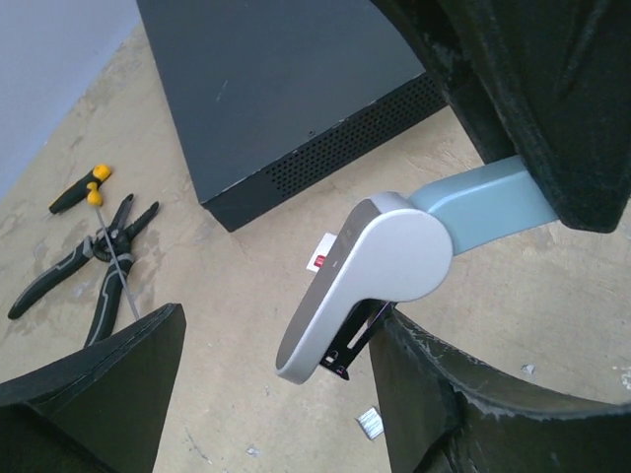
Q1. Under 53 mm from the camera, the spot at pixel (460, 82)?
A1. no

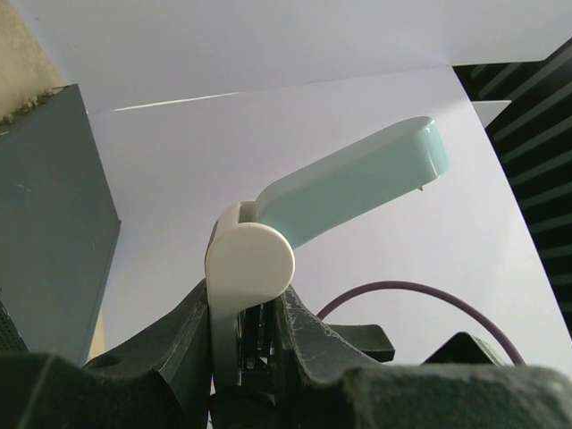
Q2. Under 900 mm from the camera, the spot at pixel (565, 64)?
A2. no

